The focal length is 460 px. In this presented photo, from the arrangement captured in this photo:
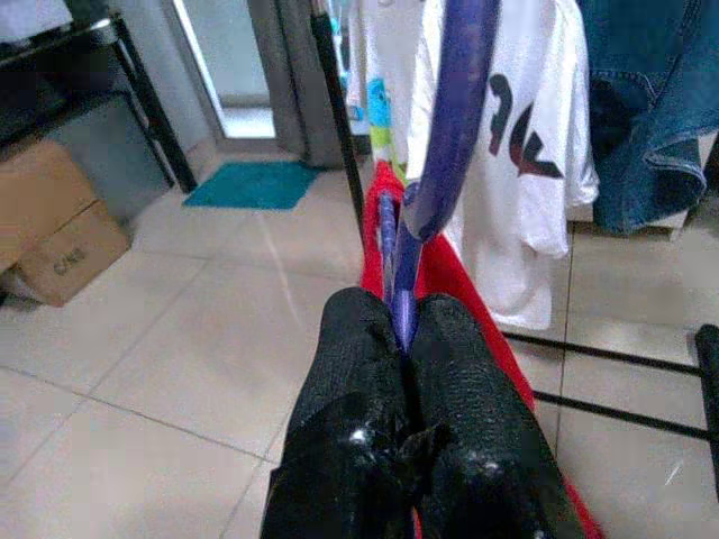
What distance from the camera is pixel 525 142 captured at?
0.523 meters

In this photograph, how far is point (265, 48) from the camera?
1.402 meters

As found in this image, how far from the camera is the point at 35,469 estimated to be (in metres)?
0.970

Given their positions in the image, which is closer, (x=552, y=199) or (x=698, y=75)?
(x=698, y=75)

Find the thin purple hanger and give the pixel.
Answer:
(449, 135)

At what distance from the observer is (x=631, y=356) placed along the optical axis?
92.3 cm

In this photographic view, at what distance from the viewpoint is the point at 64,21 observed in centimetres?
128.9

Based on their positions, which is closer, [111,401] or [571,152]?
[571,152]

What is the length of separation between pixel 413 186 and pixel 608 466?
2.993 feet

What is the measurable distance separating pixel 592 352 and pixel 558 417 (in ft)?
0.579

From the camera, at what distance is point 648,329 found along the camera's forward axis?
969 mm

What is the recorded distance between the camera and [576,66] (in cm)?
45.9

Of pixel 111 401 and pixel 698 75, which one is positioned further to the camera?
pixel 111 401

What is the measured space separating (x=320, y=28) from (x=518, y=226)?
38.6 cm

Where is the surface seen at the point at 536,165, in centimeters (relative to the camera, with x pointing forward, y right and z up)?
(51.8, 20.0, 11.2)

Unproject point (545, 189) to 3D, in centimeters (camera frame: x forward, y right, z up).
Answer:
(51.9, 21.1, 8.6)

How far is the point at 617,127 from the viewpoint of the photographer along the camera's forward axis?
54.5 cm

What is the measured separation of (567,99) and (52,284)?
4.685 feet
